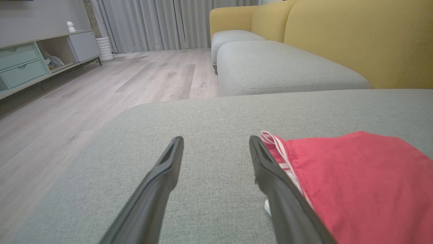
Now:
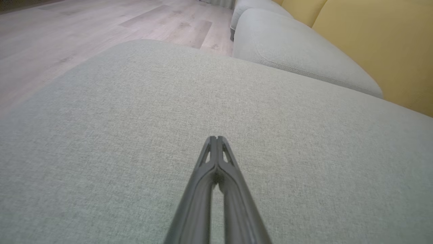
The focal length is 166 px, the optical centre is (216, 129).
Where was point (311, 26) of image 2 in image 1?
[282, 41]
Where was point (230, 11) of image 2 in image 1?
[209, 49]
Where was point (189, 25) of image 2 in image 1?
[176, 73]
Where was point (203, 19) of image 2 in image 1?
[186, 63]
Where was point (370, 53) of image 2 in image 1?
[342, 48]
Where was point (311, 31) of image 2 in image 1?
[283, 46]
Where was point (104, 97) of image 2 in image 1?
[110, 173]
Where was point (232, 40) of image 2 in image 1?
[216, 74]
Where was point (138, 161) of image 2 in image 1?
hidden
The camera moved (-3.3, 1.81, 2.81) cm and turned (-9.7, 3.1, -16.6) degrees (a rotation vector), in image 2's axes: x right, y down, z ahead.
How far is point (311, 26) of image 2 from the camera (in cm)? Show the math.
Same point in image 1: (282, 41)
Lens distortion: small
Without the rotation = (282, 41) rotated by (9.7, -3.1, 16.6) degrees = (306, 29)
Disparity in x = 306 - 311 = -5 px, too small to triangulate
Estimated depth ~ 137.9 cm
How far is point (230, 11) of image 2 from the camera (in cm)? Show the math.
Same point in image 1: (209, 49)
Lens distortion: small
Without the rotation = (209, 49) rotated by (9.7, -3.1, 16.6) degrees = (229, 11)
Disparity in x = 229 - 230 = -1 px, too small to triangulate
Estimated depth ~ 287.9 cm
